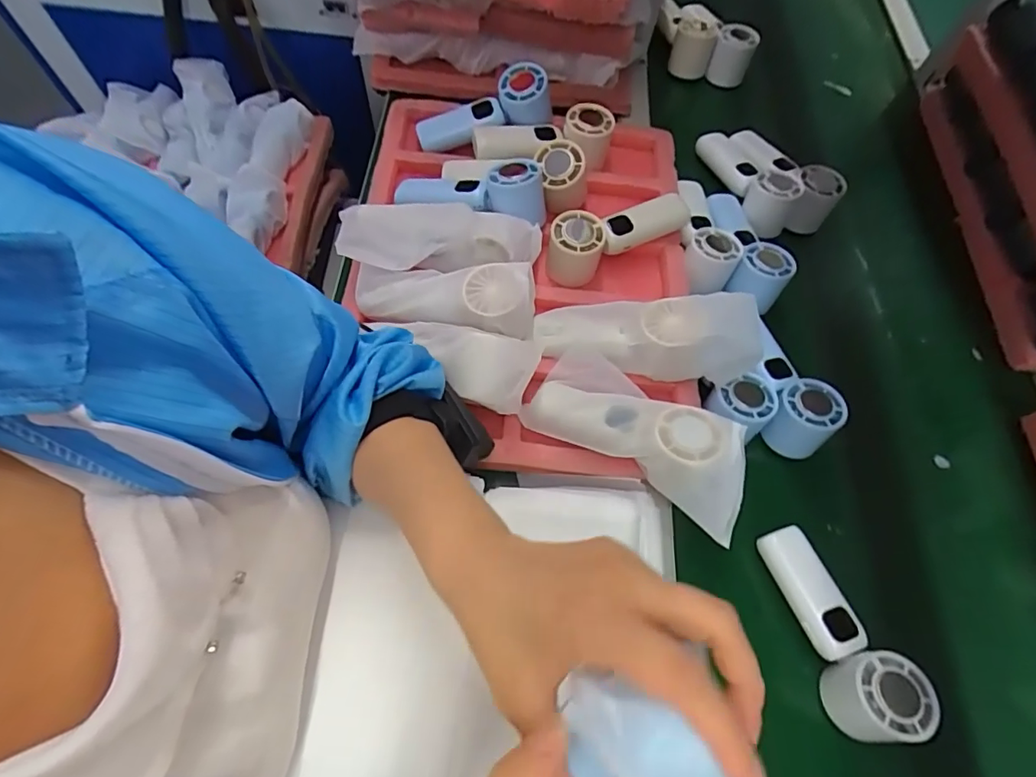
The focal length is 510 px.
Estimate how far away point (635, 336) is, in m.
0.43
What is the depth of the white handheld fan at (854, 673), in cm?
39.6
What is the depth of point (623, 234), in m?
0.51
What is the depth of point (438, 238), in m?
0.46
